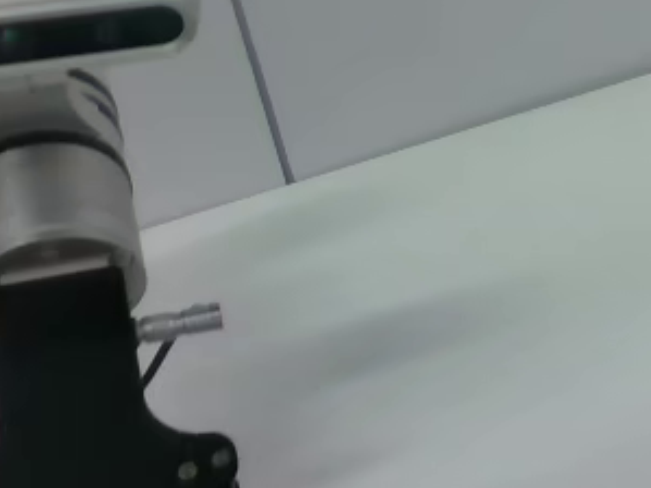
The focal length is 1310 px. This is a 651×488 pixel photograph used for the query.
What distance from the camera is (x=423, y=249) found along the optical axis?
2.517 feet

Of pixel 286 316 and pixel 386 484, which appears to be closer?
pixel 386 484

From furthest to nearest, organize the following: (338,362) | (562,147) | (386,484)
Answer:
1. (562,147)
2. (338,362)
3. (386,484)

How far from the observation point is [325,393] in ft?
2.149

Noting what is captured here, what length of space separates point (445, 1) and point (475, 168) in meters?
0.124

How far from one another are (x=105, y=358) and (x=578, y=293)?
313 mm

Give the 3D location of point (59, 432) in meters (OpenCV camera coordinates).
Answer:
(-0.078, 0.056, 0.412)

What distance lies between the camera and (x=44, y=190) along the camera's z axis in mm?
462

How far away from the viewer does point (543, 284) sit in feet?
2.261

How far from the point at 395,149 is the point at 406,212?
0.375ft

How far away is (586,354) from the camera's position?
2.021 feet

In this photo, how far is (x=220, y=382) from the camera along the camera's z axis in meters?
0.695

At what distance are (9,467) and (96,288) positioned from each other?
6.5cm

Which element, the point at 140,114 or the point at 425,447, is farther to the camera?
the point at 140,114

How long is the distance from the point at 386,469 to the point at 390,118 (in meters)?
0.385

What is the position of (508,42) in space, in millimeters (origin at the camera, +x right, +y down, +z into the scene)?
(127, -140, 906)

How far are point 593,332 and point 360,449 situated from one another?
0.127m

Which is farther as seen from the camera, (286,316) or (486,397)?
(286,316)

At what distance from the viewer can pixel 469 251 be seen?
748mm

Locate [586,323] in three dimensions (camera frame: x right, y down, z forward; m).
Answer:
(0.128, 0.040, 0.642)

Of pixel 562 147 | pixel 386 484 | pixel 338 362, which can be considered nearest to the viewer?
pixel 386 484

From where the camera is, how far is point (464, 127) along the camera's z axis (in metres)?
0.927

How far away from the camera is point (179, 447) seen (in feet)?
1.358
